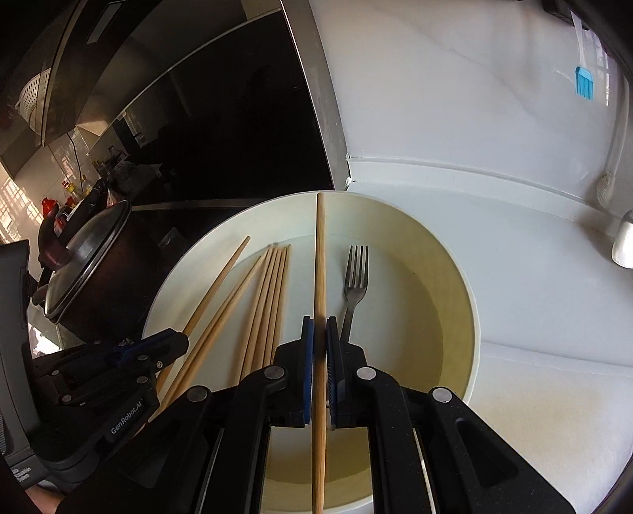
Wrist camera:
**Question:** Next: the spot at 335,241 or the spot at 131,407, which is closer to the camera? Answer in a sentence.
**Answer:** When the spot at 335,241 and the spot at 131,407 are compared by distance to the camera, the closer is the spot at 131,407.

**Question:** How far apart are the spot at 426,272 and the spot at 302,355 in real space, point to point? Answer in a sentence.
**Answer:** A straight line from the spot at 426,272 to the spot at 302,355 would be 6.2 in long.

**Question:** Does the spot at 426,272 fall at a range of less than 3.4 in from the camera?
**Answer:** no

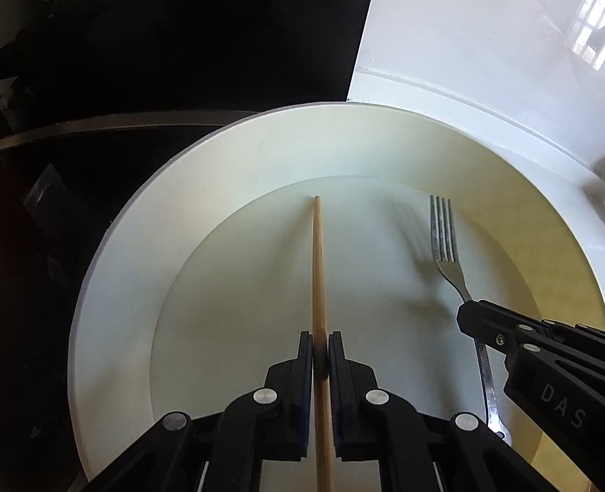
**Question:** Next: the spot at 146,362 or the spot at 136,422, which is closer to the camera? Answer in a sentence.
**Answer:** When the spot at 146,362 and the spot at 136,422 are compared by distance to the camera, the closer is the spot at 136,422.

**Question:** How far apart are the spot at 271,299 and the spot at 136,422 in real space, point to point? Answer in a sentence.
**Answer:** A straight line from the spot at 271,299 to the spot at 136,422 would be 3.8 in long.

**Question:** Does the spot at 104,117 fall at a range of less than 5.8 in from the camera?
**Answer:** no

